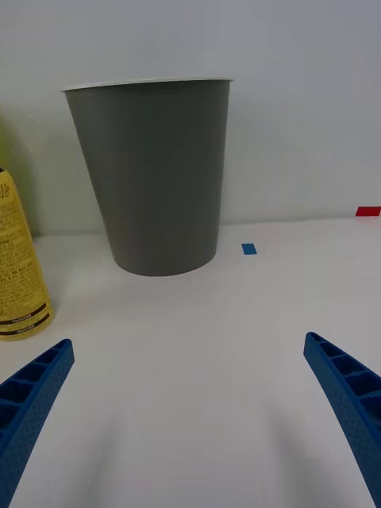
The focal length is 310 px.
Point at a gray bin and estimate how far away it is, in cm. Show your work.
Pixel: (155, 170)
Edges: (147, 81), (153, 276)
Size in pixels = sqrt((153 - 147)**2 + (276 - 81)**2) = 195 px
Actual size ~ 22.9 cm
Distance from the camera = focal length * actual size / size in pixels = 310 * 22.9 / 195 = 36.4 cm
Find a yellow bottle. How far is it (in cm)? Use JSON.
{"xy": [24, 298], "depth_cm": 30.1}
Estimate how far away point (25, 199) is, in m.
0.55
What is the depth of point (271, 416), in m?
0.23
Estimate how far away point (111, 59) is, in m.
0.46
